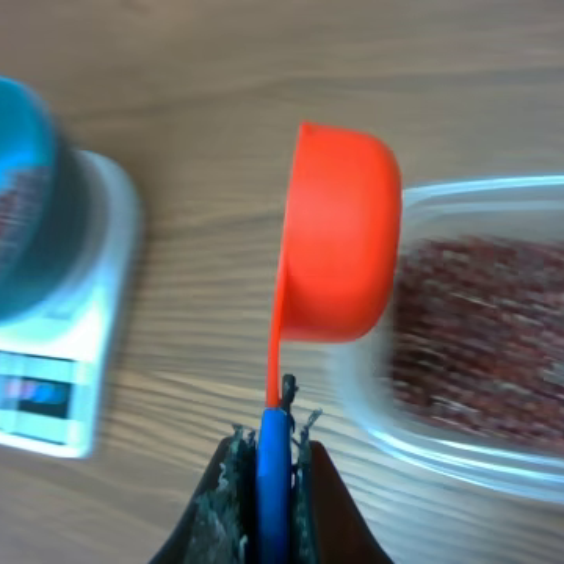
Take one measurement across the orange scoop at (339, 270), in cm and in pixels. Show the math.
Physical size ≈ 2.9 cm
Edge pixels: (280, 263), (392, 278)
Apparent size = √((392 − 280)² + (278 − 263)²) = 113 px
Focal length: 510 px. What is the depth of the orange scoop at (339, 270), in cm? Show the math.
Distance = focal length × physical size ÷ apparent size = 510 × 2.9 ÷ 113 = 13.1 cm
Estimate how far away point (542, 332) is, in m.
0.23
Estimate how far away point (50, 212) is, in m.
0.29
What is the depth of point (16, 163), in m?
0.39
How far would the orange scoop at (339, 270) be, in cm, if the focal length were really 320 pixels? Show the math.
Distance = focal length × physical size ÷ apparent size = 320 × 2.9 ÷ 113 = 8.2 cm
